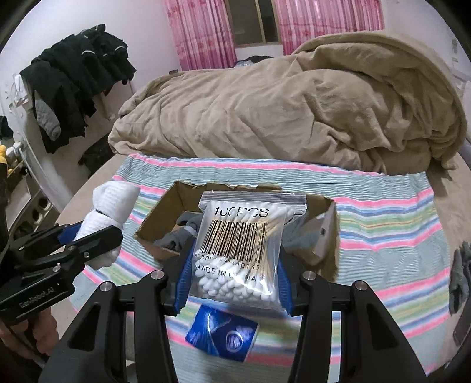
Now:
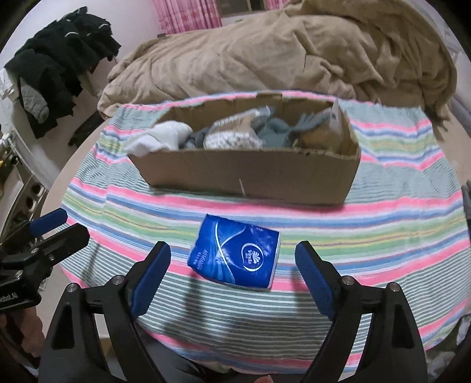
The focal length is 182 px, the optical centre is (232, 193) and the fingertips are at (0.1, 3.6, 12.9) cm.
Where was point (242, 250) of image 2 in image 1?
[226, 337]
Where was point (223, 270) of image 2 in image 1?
[211, 348]
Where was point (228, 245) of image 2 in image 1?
[216, 332]
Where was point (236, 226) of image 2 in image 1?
[224, 317]
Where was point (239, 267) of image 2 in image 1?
[223, 348]
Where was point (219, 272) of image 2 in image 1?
[208, 349]
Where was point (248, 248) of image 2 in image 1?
[231, 335]
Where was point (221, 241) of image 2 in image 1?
[211, 328]
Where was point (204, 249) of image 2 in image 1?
[198, 331]
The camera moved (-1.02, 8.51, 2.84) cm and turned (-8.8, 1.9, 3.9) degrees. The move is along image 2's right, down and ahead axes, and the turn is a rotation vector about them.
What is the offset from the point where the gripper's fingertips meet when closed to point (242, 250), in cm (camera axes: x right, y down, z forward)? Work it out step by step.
Same point in image 1: (226, 337)
Lens distortion: too large to triangulate
Depth: about 15.0 cm
Right of the camera: about 0.8 cm
Down from the camera: about 4.9 cm
Offset = (right, down, depth) - fingertips = (0.8, 4.9, 15.0) - (0.1, 3.6, 12.9) = (0.7, 1.3, 2.1) cm
Between the fingers? no
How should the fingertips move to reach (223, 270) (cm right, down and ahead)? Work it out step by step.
Same point in image 1: (211, 348)
Lens distortion: too large to triangulate
Depth: about 14.2 cm
Right of the camera: about -0.7 cm
Down from the camera: about 6.4 cm
Offset = (right, down, depth) - fingertips = (-0.7, 6.4, 14.2) - (0.1, 3.6, 12.9) = (-0.8, 2.8, 1.3) cm
Between the fingers? no
